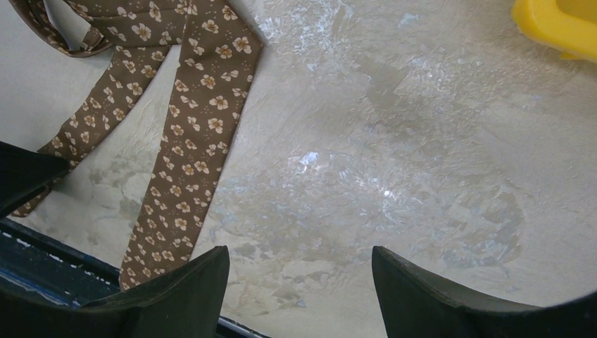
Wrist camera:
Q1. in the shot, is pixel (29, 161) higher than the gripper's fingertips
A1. yes

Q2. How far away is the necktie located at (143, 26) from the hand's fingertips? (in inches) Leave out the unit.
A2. 8.1

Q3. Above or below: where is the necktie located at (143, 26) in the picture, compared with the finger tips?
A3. above

